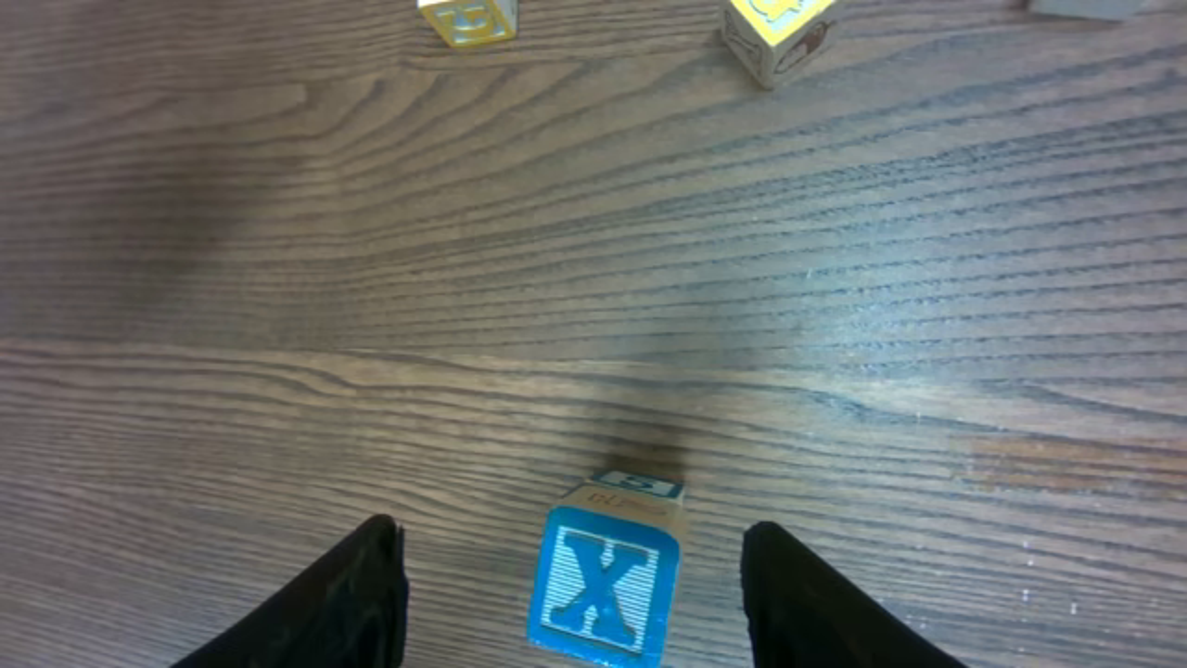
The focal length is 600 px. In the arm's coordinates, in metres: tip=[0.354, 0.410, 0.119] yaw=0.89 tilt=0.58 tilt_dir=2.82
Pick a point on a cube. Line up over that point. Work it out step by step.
Cube: at (616, 526)
Spot straight below the gripper: (625, 510)
Error right in the picture: about -0.002 m
Error up in the picture: about -0.003 m
Picture right, in the arm's axes = (cos(yaw), sin(yaw)) = (cos(0.89), sin(0.89)) = (0.629, 0.777)
Picture up, in the arm's axes = (-sin(yaw), cos(yaw)) = (-0.777, 0.629)
Move = error right * picture right + error up * picture up = -0.002 * (0.629, 0.777) + (-0.003) * (-0.777, 0.629) = (0.001, -0.003) m
Goal = tip + move = (0.354, 0.410) + (0.001, -0.003) = (0.355, 0.407) m
Distance to move = sqrt(0.001^2 + (-0.003)^2) = 0.003 m
Already lined up (within 0.02 m)? 0.003 < 0.02, so yes
